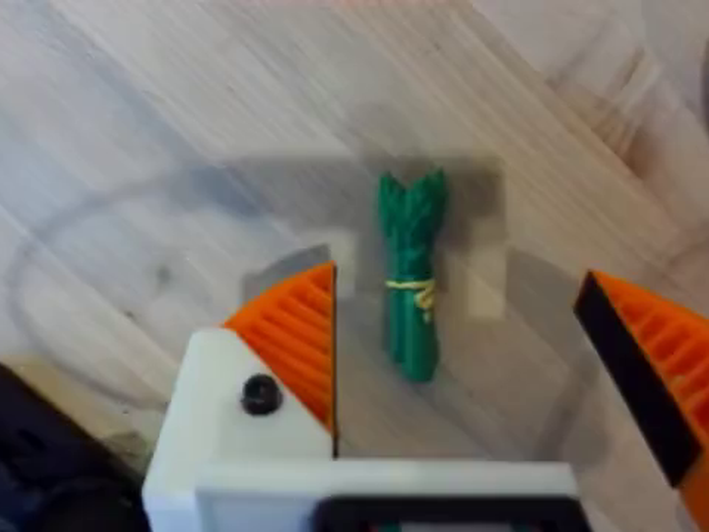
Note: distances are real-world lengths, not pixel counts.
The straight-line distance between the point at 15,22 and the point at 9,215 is 9.1 centimeters.
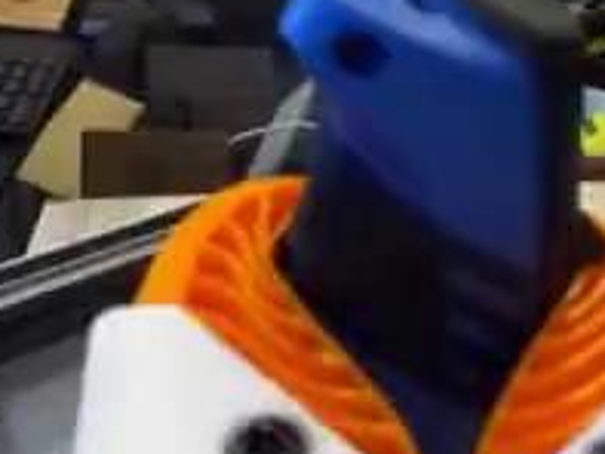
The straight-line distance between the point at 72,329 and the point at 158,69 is 101.9 centimeters.
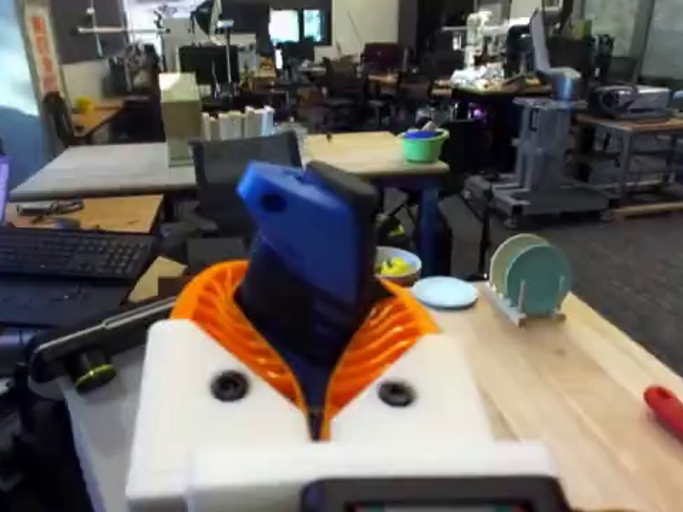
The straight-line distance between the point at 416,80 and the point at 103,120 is 301.4 centimeters.
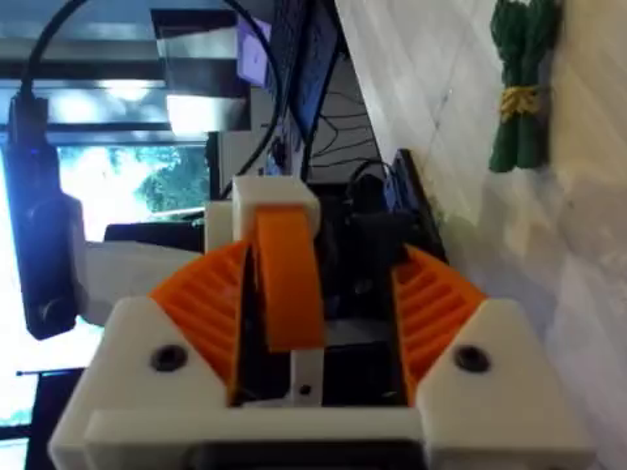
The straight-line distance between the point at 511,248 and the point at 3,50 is 367.5 centimeters.
